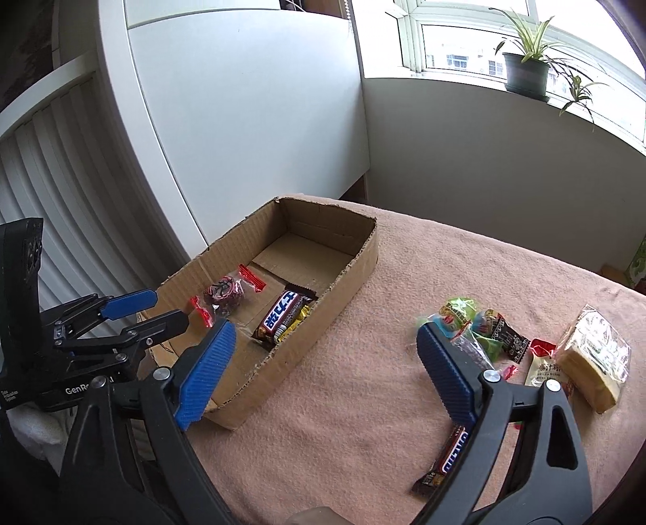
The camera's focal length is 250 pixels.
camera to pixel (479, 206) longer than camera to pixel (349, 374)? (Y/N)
Y.
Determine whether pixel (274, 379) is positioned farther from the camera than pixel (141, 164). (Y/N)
N.
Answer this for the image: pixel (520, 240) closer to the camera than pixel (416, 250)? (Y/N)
N.
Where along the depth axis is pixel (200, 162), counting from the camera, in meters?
About 0.314 meters.
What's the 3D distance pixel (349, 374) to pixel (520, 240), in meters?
About 0.771 meters.
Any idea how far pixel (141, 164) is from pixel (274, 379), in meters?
About 0.287 meters.
